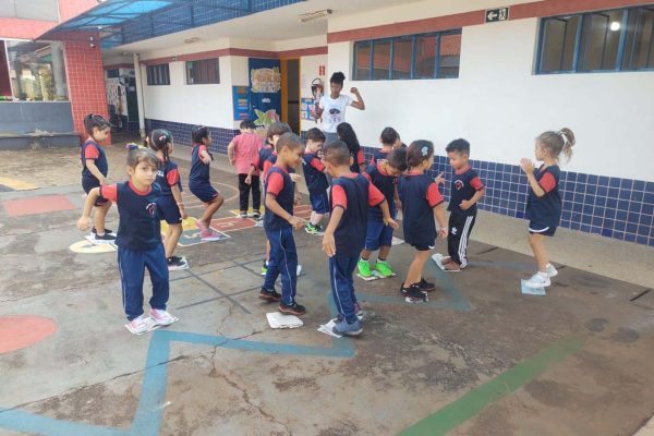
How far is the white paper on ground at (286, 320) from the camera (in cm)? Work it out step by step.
Edges: (267, 321), (302, 321)
Physical size ≈ 29.1 cm
Size in pixels = 302 − 267 = 35 px
Focal length ≈ 470 px
Depth = focal length × physical size / size in pixels = 470 × 29.1 / 35 = 390.8 cm
